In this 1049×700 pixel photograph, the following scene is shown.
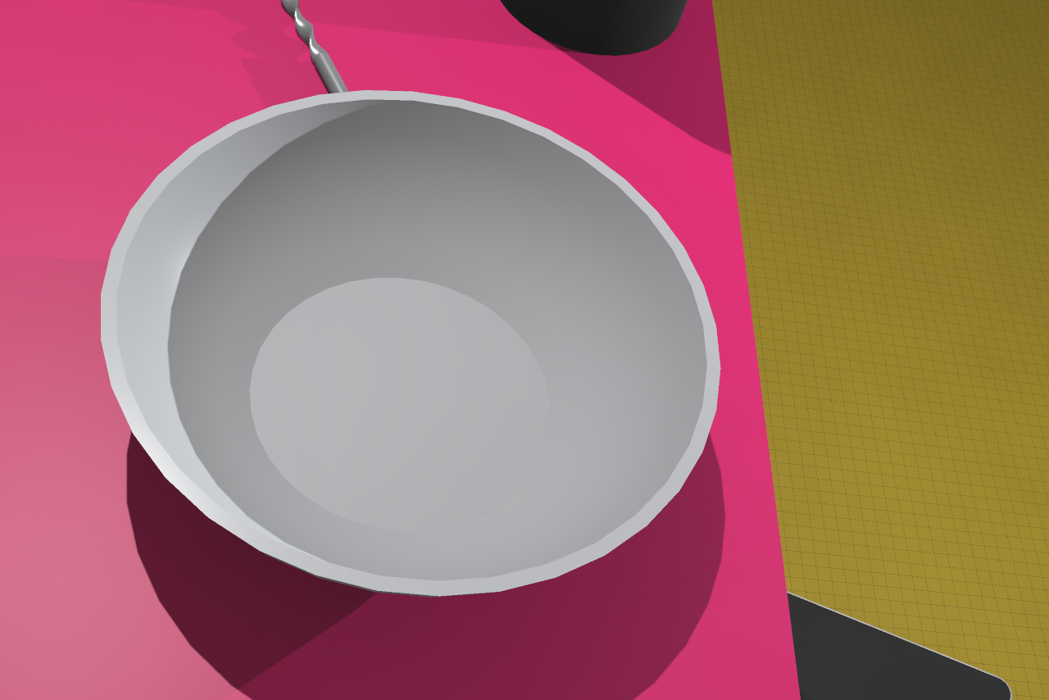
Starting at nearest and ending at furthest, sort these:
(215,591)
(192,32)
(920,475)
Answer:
1. (215,591)
2. (192,32)
3. (920,475)

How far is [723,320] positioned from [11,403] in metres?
0.171

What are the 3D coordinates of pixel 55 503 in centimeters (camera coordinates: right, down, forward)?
(-9.7, 3.2, 27.4)

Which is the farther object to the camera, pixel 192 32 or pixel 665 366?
pixel 192 32

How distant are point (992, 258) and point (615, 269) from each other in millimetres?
714

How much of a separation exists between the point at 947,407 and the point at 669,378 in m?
0.619

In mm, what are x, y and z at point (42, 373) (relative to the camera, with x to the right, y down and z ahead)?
(-106, 5, 291)

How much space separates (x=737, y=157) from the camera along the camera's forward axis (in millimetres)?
957

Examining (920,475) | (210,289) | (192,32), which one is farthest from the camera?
(920,475)

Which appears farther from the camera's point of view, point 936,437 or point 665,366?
point 936,437

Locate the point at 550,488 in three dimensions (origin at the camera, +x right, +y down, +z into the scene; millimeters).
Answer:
(6, 30, 291)

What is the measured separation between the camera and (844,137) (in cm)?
99.4

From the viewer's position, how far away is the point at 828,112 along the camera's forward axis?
1006 mm

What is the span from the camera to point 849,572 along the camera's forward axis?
773 mm

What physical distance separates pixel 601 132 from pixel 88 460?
0.167m

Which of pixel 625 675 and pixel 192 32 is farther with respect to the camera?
pixel 192 32

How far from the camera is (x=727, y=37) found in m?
1.034

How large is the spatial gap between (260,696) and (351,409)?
67 mm

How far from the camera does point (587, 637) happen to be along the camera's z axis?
0.923 feet

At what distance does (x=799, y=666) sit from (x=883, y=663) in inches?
1.98

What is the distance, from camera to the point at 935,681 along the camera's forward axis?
0.734 m

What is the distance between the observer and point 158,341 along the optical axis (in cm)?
27.6

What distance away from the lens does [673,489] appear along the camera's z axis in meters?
0.263
